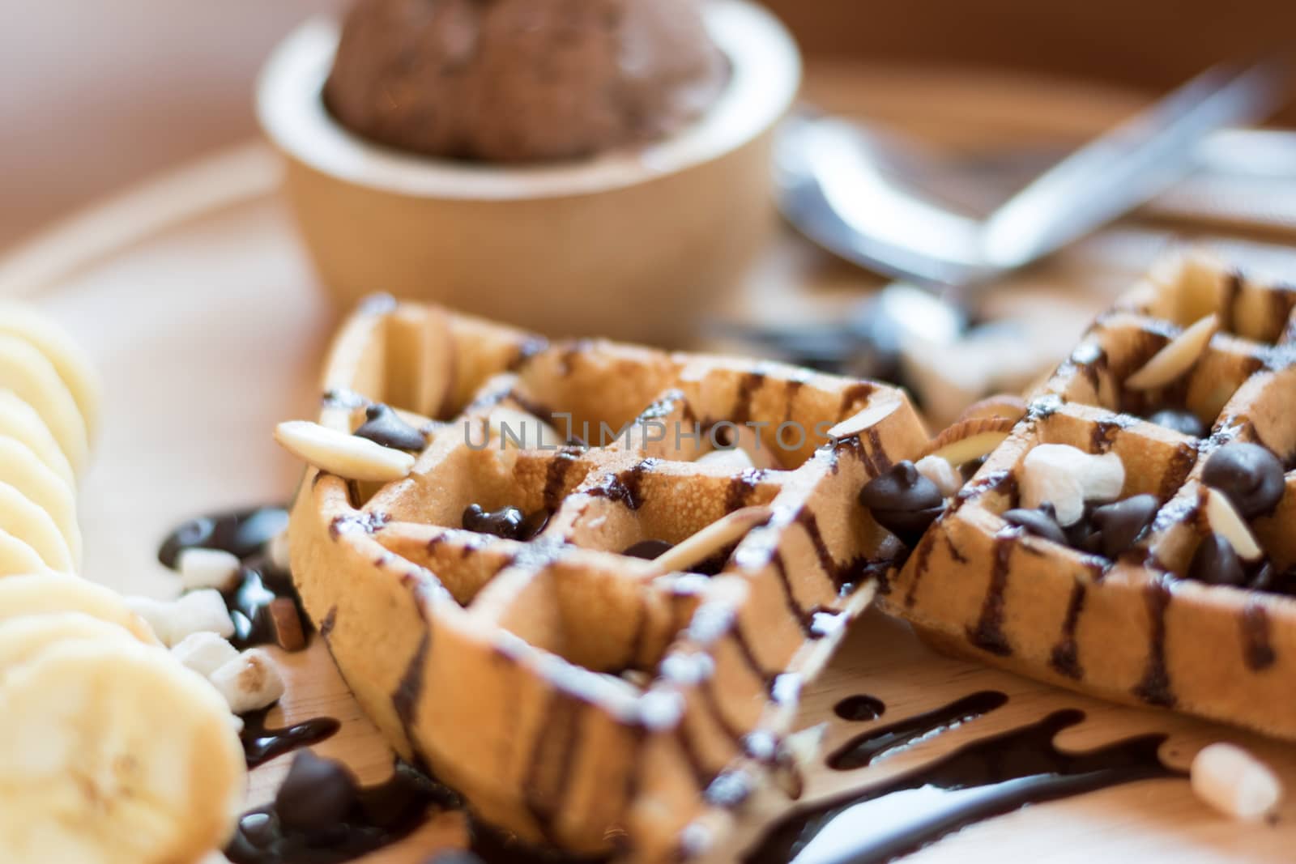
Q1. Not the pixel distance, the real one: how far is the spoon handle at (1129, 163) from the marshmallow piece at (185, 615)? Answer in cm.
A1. approximately 17.7 cm

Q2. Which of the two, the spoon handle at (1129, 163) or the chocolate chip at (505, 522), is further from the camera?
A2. the spoon handle

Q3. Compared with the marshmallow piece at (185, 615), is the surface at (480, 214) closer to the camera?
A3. no

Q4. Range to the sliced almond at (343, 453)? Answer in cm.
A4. approximately 23.0 cm

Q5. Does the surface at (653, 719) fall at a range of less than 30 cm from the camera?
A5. yes

